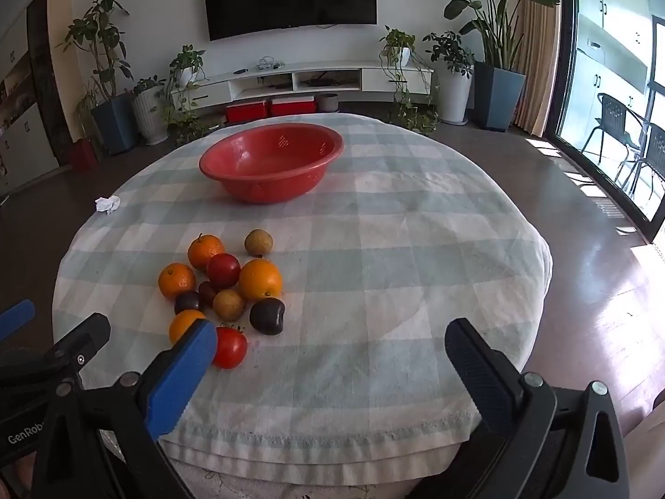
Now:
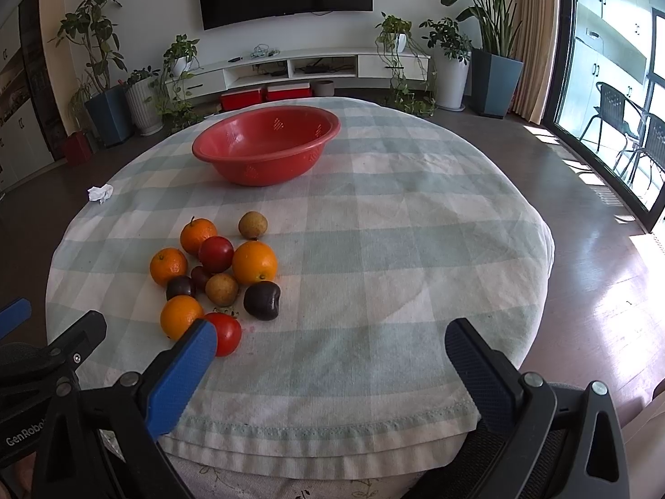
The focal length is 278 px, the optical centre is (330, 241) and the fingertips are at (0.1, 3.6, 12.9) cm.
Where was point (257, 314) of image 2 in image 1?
[262, 329]
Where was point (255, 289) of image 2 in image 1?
[260, 305]
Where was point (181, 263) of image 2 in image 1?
[189, 278]
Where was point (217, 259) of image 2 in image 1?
[224, 275]
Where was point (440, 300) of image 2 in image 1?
[437, 318]
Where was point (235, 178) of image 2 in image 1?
[241, 195]
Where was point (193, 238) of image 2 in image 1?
[200, 254]
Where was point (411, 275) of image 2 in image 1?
[410, 294]
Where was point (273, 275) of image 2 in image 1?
[278, 292]
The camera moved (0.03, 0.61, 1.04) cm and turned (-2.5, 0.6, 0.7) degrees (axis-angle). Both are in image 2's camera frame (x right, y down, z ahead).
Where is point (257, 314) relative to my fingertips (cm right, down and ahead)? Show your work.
Same point in image 1: (262, 329)
Lens distortion: small
With the camera's turn undone = (262, 329) rotated by (2.5, -0.6, -0.7) degrees = (261, 317)
Parallax in x = 261 - 257 = 4 px, too small to triangulate
Depth: about 19.3 cm
Right of the camera: about -5.3 cm
Down from the camera: about 5.4 cm
Offset = (right, down, depth) - fingertips = (-5.3, 5.4, 19.3) - (0.1, 3.6, 12.9) = (-5.4, 1.8, 6.4) cm
Would the fingertips close on that exact spot? no
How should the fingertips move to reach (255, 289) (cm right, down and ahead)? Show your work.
Same point in image 1: (260, 305)
Lens distortion: small
With the camera's turn undone = (260, 305) rotated by (2.5, -0.6, -0.7) degrees = (258, 293)
Parallax in y = 293 - 289 = 4 px, too small to triangulate
Depth: about 19.7 cm
Right of the camera: about -5.5 cm
Down from the camera: about 3.5 cm
Offset = (right, down, depth) - fingertips = (-5.5, 3.5, 19.7) - (0.1, 3.6, 12.9) = (-5.6, -0.1, 6.8) cm
Would the fingertips close on that exact spot? no
